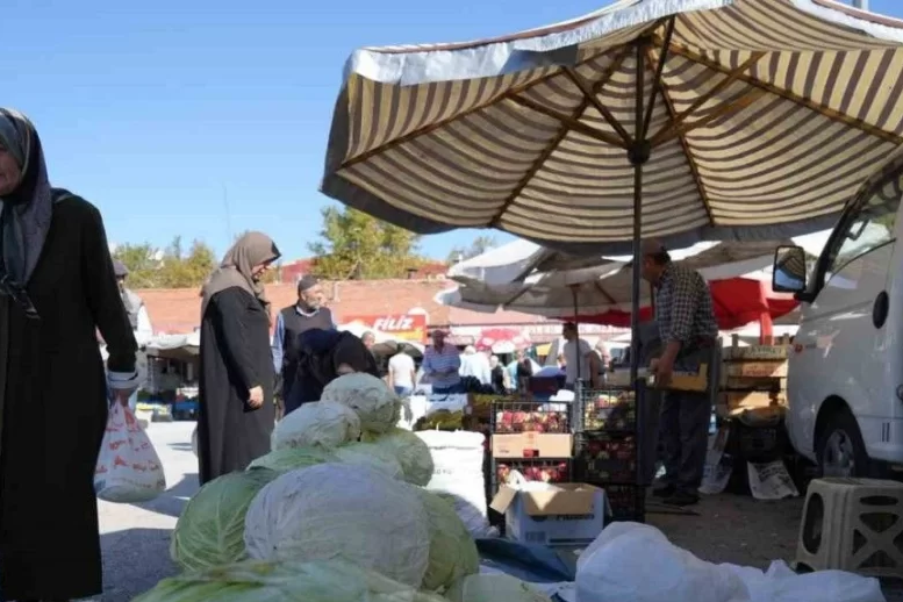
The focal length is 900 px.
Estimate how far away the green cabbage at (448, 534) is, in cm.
249.8
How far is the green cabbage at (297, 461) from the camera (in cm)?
325.2
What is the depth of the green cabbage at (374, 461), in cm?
399.5
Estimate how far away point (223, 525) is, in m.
2.645
